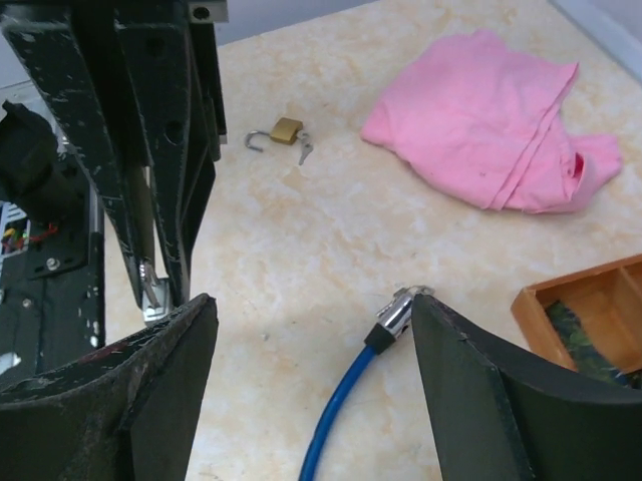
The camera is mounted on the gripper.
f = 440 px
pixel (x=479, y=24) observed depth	65.5 centimetres.
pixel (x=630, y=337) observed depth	38.2 centimetres.
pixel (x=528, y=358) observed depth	8.9 centimetres.
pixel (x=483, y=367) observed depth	8.5 centimetres.
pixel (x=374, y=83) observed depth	61.4 centimetres.
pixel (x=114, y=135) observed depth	17.0 centimetres.
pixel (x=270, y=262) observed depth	48.0 centimetres.
